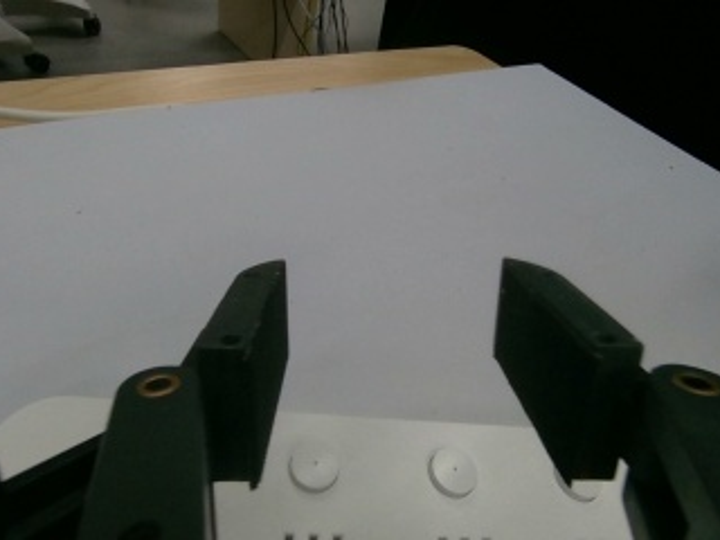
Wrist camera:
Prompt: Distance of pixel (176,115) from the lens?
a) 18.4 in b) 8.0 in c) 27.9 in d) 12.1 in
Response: d) 12.1 in

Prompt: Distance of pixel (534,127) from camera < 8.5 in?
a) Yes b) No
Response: b) No

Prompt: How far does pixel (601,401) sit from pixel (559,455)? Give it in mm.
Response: 15 mm.

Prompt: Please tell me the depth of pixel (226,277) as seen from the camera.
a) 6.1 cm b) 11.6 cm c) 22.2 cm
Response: c) 22.2 cm

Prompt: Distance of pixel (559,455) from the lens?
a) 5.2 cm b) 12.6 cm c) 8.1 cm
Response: c) 8.1 cm

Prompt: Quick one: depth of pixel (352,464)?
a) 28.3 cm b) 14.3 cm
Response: b) 14.3 cm

